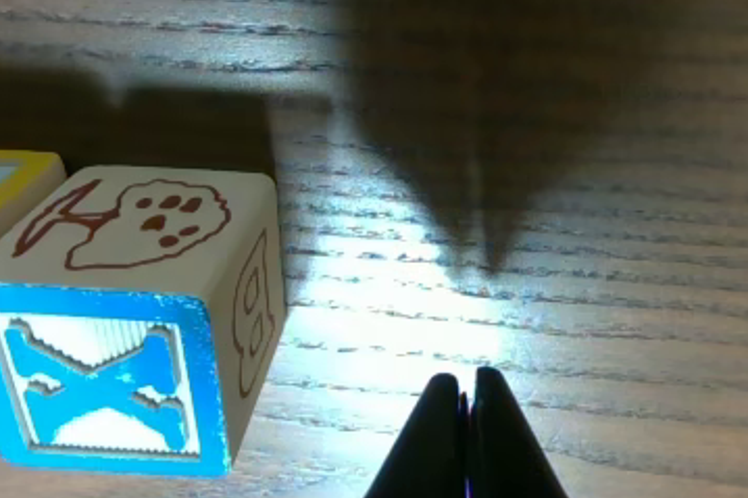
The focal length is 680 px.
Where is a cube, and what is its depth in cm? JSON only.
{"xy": [119, 301], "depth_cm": 7.5}
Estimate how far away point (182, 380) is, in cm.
7.9
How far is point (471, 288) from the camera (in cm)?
10.9
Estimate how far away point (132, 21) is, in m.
0.09
